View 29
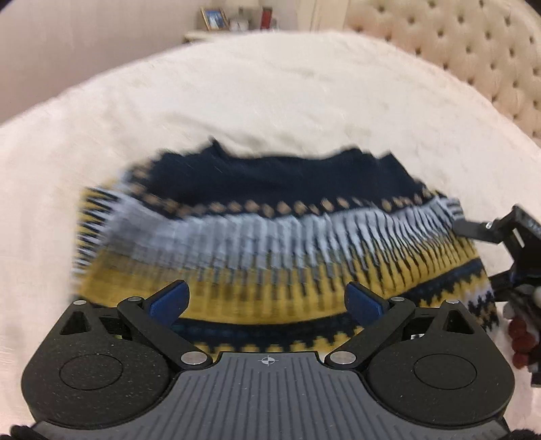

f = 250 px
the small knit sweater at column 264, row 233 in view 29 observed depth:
0.197 metres
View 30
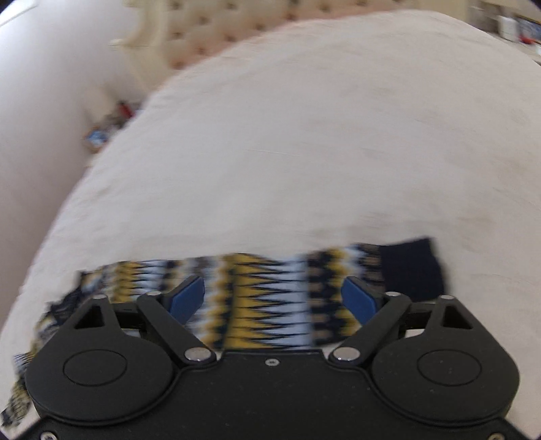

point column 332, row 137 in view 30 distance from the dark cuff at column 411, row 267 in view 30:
0.233 metres
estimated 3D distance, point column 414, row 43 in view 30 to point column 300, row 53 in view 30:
0.332 metres
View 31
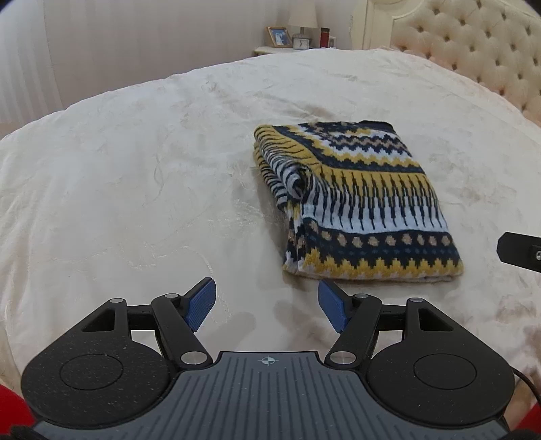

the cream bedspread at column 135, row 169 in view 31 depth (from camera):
0.325 metres
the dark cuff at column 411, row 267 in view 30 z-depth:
0.202 metres
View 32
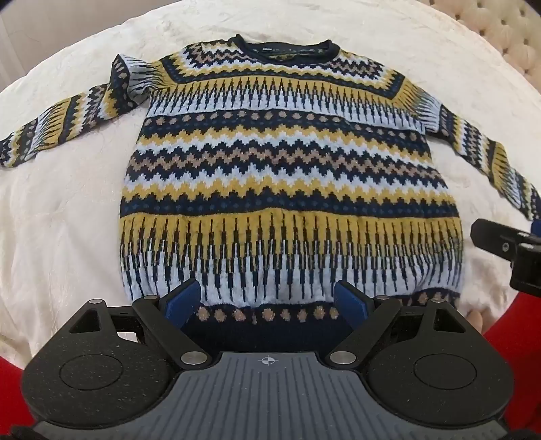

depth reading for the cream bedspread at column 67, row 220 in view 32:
0.241 metres
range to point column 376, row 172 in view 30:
0.284 metres
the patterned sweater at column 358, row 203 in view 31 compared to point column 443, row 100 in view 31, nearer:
The patterned sweater at column 358, row 203 in view 31
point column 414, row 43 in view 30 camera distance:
0.449 metres
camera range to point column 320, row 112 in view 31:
0.436 metres
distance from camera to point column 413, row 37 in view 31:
0.890 metres
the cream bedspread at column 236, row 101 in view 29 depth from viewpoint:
0.344 metres
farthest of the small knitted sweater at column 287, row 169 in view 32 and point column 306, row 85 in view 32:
Point column 306, row 85 in view 32
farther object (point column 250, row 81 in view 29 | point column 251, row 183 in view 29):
Point column 250, row 81 in view 29
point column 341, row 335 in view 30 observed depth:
0.195 metres
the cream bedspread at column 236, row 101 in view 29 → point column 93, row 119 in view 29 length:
0.220 metres
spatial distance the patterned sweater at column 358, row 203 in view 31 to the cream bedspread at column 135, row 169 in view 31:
0.301 metres
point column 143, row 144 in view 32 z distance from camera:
0.262 metres
